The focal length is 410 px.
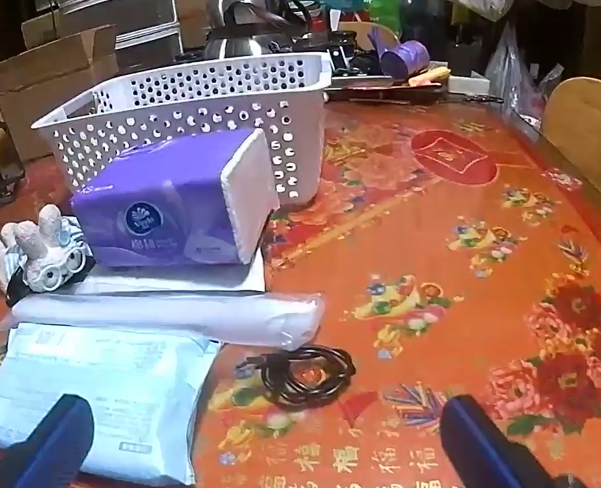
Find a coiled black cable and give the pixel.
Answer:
[305,374]

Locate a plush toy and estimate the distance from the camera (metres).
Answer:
[45, 257], 0.266 metres

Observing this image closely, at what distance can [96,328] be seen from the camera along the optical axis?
0.227m

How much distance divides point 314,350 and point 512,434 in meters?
0.132

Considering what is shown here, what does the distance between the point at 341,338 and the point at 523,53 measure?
37.23 inches

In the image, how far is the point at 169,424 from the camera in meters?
0.182

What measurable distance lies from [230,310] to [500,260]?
0.229 metres

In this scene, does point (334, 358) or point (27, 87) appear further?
point (27, 87)

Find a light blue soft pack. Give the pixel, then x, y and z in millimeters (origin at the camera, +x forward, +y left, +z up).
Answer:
(98, 394), at (188, 106, -78)

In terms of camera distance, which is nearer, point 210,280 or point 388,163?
point 210,280

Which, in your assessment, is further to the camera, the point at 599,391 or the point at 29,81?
the point at 29,81

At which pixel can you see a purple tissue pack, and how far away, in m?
[172,213], 0.242 m

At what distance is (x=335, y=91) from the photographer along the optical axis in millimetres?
687

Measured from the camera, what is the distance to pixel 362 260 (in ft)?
1.089

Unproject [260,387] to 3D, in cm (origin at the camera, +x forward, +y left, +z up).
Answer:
(23.6, 2.3, -8.6)

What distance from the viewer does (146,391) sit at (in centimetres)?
19.1

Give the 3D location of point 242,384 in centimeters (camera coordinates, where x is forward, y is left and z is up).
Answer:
(23.8, 3.5, -8.6)

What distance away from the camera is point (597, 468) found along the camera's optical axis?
0.544 ft

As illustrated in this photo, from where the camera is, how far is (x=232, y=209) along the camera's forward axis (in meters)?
0.237

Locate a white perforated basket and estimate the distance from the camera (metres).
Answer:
(165, 113), 0.326 metres

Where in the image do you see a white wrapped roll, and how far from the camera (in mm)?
(172, 317), 243 mm

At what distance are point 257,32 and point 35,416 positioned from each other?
57.0 cm

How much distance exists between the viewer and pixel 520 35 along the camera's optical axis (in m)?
0.828
